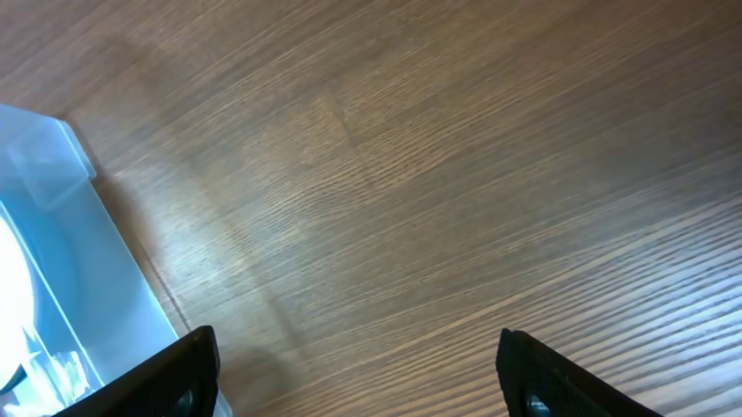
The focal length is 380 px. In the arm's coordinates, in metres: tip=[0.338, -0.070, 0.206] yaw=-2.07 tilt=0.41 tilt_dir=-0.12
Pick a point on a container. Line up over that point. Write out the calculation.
Container: pixel (86, 326)
Where the gripper would land: (410, 237)
Offset right in the picture ≈ -0.228 m
Offset up in the picture ≈ -0.062 m
Picture right, in the arm's axes = (cos(yaw), sin(yaw)) = (cos(-2.07), sin(-2.07)) = (-0.479, -0.878)
Picture up, in the arm's axes = (-sin(yaw), cos(yaw)) = (0.878, -0.479)
Move = offset right * picture right + offset up * picture up = -0.228 * (-0.479, -0.878) + (-0.062) * (0.878, -0.479) = (0.055, 0.230) m
New position = tip + move = (0.338, -0.070) + (0.055, 0.230) = (0.393, 0.160) m
Length of the move = sqrt(0.055^2 + 0.230^2) = 0.236 m
Lined up to begin with (within 0.02 m)? 0.236 >= 0.02, so no
